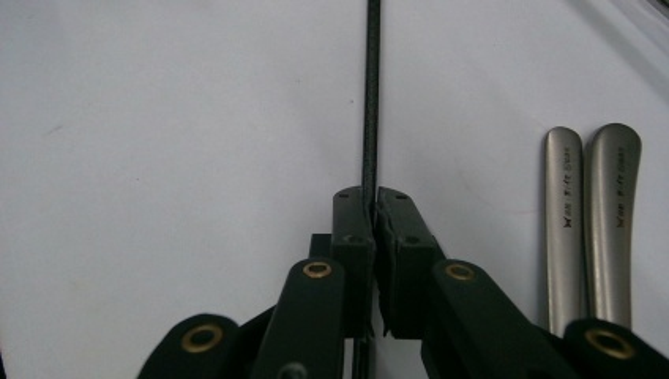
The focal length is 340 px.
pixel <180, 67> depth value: 13.5 centimeters.
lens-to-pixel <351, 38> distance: 13.9 centimeters.
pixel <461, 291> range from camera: 6.1 centimeters.
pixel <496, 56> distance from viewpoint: 13.6 centimeters.
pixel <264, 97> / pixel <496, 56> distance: 9.3 centimeters.
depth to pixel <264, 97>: 13.0 centimeters.
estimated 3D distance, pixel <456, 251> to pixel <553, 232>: 3.2 centimeters.
